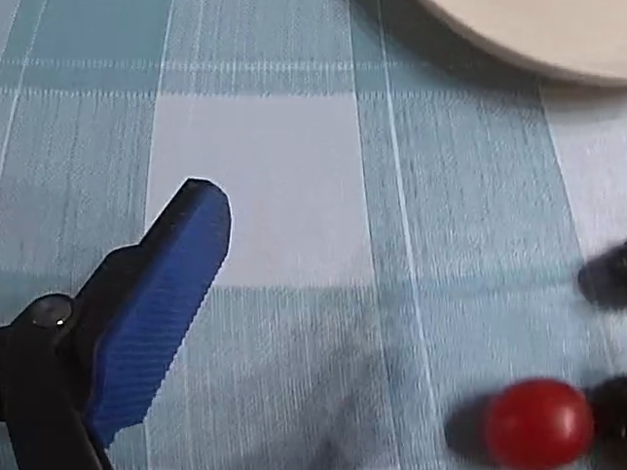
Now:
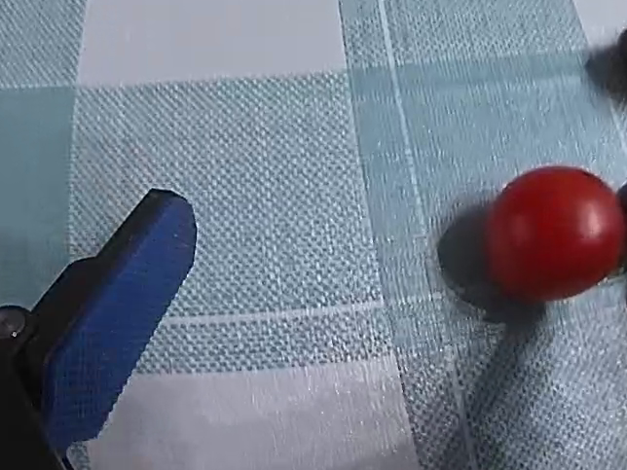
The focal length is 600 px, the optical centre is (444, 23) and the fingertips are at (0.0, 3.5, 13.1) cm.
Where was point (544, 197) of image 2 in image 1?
[528, 402]
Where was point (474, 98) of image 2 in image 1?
[481, 306]
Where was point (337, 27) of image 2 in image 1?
[366, 242]
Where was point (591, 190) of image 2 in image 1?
[567, 397]
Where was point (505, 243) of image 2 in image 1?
[497, 435]
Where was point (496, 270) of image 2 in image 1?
[489, 452]
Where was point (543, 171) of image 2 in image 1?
[529, 382]
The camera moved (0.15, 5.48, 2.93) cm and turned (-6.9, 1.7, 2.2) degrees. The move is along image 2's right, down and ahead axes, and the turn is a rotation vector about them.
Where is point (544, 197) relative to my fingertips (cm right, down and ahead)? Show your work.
Same point in image 1: (528, 402)
Lens distortion: too large to triangulate
Estimated depth ≈ 13.7 cm
Right of the camera ≈ 2.4 cm
Down from the camera ≈ 4.2 cm
From the fingertips = (right, down, depth) - fingertips = (2.4, 4.2, 13.7) - (0.0, 3.5, 13.1) = (2.4, 0.7, 0.6) cm
Between the fingers? maybe
